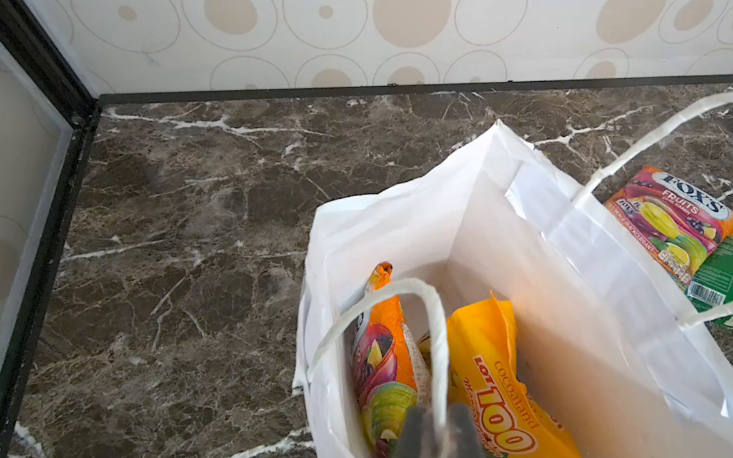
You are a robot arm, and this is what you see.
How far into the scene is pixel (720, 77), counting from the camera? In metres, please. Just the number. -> 0.635
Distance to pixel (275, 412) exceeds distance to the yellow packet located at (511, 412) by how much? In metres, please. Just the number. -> 0.134
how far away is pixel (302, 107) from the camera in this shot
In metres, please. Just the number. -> 0.586
